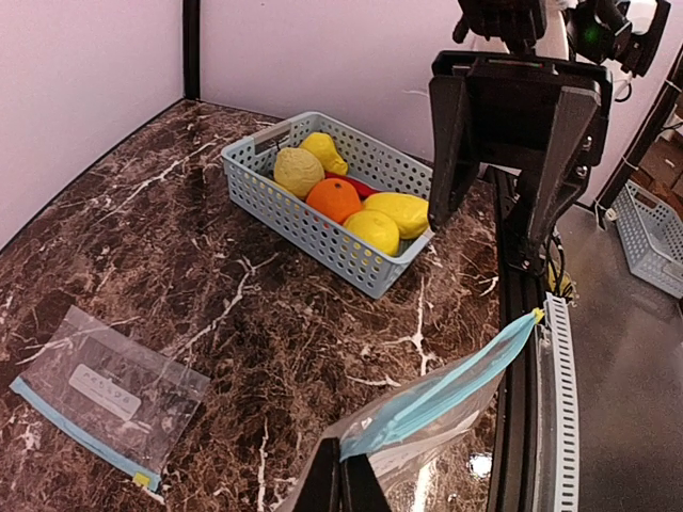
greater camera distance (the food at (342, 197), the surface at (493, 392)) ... The food at (342, 197)
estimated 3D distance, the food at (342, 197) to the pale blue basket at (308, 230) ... 6.3cm
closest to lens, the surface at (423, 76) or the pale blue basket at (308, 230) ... The pale blue basket at (308, 230)
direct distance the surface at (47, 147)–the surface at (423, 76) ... 69.7cm
